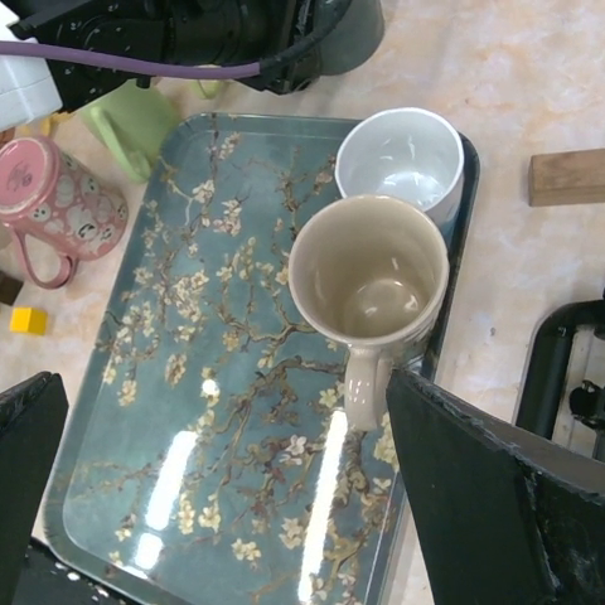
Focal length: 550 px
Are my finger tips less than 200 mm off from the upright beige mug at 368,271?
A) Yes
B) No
B

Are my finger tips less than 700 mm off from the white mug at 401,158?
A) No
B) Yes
B

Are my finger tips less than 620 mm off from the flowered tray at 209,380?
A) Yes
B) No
A

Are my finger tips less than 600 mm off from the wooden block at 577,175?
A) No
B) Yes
B

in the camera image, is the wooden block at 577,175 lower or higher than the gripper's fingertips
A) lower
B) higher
B

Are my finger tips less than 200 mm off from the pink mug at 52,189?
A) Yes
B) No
B

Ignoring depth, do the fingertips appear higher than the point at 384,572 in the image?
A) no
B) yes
B

